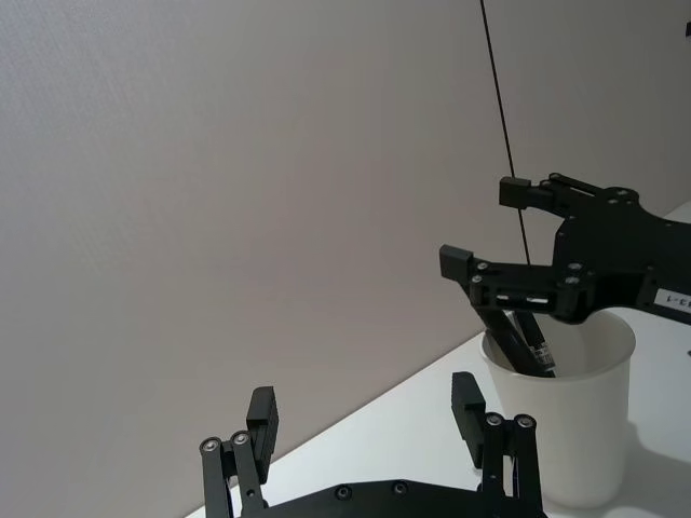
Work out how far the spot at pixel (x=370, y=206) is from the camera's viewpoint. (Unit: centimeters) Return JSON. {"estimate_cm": 41.6}
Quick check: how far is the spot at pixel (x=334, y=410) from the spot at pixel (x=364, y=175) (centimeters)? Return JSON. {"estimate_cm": 23.6}
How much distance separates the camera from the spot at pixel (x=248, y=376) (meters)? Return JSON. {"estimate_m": 0.379}
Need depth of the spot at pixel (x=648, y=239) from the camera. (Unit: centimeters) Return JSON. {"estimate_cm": 19.9}
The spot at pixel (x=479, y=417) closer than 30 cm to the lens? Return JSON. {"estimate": true}
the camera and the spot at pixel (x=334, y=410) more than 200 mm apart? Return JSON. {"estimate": true}
